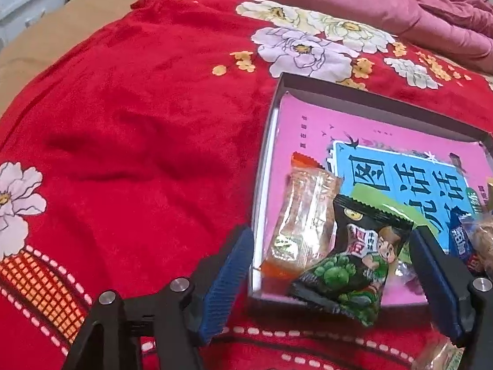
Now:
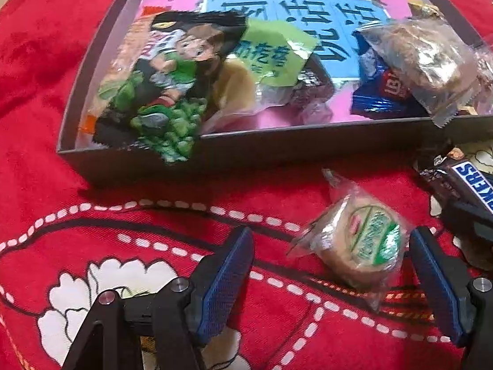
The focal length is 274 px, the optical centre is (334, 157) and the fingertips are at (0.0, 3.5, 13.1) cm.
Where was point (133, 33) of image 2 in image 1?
[297, 187]
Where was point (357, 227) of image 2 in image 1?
[447, 360]
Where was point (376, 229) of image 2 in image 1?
[456, 361]
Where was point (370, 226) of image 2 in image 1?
[454, 360]
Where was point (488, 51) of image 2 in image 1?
out of view
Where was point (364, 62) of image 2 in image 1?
[454, 238]
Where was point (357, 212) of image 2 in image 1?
[449, 352]
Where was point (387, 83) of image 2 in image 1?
[471, 262]
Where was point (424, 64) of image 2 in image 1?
out of view
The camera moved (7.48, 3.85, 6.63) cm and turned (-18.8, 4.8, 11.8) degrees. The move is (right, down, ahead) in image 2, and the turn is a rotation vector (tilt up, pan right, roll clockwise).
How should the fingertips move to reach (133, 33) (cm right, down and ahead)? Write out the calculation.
Same point in image 1: (297, 187)
Lens distortion: too large to triangulate
Depth by eye ≈ 11.7 cm
Right of the camera ≈ -11.9 cm
Down from the camera ≈ -7.4 cm
From the fingertips = (right, down, depth) − fingertips = (-11.9, -7.4, 11.7) − (0.0, 3.5, 13.1) = (-11.9, -10.9, -1.4) cm
Would closing now pinch that exact spot? no
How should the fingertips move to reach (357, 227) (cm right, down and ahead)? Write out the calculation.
Same point in image 1: (447, 360)
Lens distortion: too large to triangulate
Depth by eye ≈ 10.9 cm
Right of the camera = (x − centre x) × depth ÷ focal length = (357 − 334) × 10.9 ÷ 274 = 0.9 cm
Down from the camera = (y − centre y) × depth ÷ focal length = (227 − 157) × 10.9 ÷ 274 = 2.8 cm
From the fingertips = (right, down, depth) − fingertips = (0.9, 2.8, 10.9) − (0.0, 3.5, 13.1) = (0.9, -0.7, -2.2) cm
Would closing now pinch that exact spot? maybe
